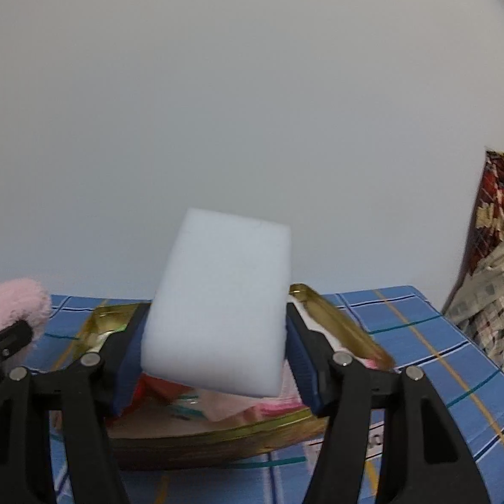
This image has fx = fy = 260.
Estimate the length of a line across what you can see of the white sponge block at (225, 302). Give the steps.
True size: about 5.4 cm
Endpoints: (157, 291), (285, 313)
Apparent size = sqrt((285 - 157)^2 + (313 - 291)^2) = 130 px
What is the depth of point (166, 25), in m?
0.279
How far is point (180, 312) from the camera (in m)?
0.100
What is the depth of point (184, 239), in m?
0.119
